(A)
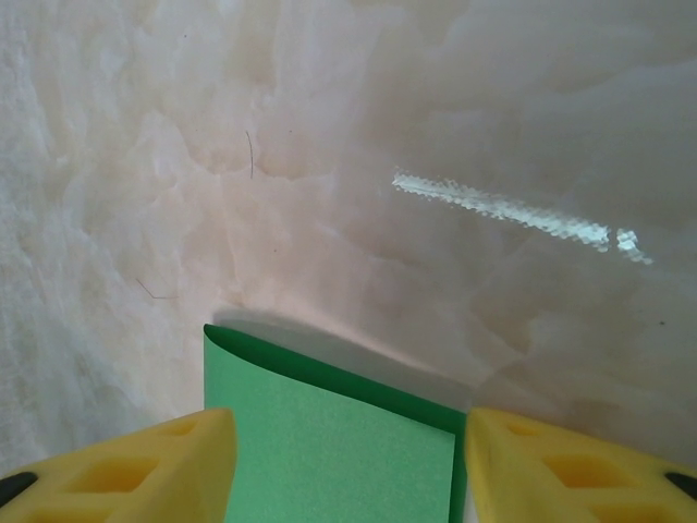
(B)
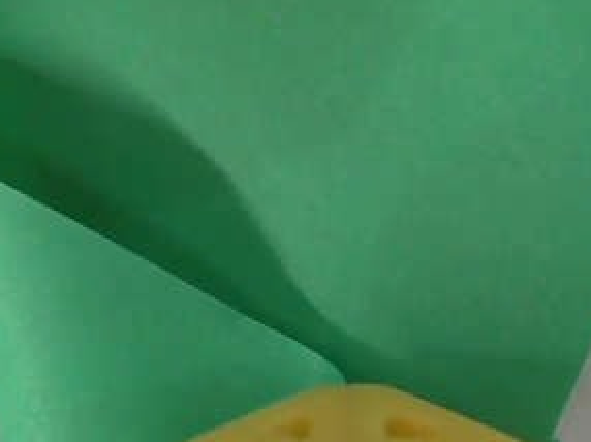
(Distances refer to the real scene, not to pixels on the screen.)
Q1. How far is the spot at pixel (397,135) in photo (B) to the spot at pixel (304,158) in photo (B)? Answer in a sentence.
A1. The actual distance between the spot at pixel (397,135) in photo (B) and the spot at pixel (304,158) in photo (B) is close to 1.3 cm.

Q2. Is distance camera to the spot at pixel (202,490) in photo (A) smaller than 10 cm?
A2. yes

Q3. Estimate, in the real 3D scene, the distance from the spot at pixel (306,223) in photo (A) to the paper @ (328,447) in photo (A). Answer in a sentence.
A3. The paper @ (328,447) in photo (A) lies at a distance from the spot at pixel (306,223) in photo (A) of about 6.2 cm.

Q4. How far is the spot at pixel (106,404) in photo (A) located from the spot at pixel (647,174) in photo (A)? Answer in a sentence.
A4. The direct distance between the spot at pixel (106,404) in photo (A) and the spot at pixel (647,174) in photo (A) works out to 23.6 cm.

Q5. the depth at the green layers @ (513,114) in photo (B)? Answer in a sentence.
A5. The distance between the lens and the green layers @ (513,114) in photo (B) is 10.3 cm.

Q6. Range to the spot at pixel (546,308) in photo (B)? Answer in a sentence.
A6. The depth of the spot at pixel (546,308) in photo (B) is 10.3 cm.

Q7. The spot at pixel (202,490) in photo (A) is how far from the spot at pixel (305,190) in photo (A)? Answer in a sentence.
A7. The straight-line distance between the spot at pixel (305,190) in photo (A) and the spot at pixel (202,490) in photo (A) is 7.2 cm.

